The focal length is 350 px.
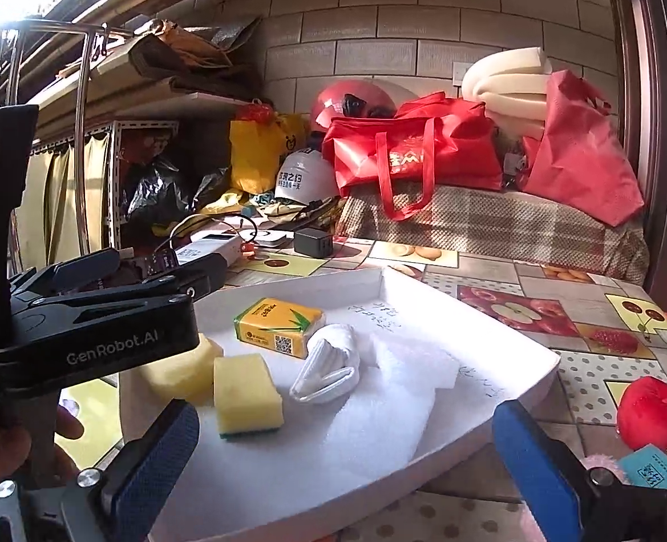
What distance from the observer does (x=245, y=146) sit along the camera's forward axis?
0.94 m

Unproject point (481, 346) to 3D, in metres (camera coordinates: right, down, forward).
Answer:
(0.136, 0.068, 0.298)

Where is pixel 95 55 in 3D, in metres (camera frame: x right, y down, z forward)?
(-0.665, -0.621, 0.677)

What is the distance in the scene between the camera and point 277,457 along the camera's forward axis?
19.3 centimetres

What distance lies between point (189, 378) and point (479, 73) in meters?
0.87

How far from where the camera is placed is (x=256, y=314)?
321mm

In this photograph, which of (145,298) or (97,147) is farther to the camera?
(97,147)

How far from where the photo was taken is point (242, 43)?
40.71 inches

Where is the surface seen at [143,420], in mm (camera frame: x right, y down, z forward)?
(-133, 99, 202)

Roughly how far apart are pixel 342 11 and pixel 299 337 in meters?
1.19

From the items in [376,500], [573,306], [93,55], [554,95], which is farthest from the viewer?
[93,55]

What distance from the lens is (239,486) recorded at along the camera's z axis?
16.9 cm

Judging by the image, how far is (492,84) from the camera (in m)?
0.69

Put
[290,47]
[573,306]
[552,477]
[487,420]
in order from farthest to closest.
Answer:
[290,47]
[573,306]
[487,420]
[552,477]

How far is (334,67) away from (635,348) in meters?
1.15

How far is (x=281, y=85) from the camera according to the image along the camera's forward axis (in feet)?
3.73

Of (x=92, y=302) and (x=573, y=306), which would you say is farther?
(x=573, y=306)

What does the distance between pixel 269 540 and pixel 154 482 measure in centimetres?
7.8

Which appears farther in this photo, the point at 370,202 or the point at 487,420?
the point at 370,202

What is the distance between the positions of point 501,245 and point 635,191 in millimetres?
342

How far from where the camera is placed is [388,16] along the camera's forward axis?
94.2cm

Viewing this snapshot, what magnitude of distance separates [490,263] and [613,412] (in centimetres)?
39.2

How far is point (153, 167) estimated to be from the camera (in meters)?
1.01
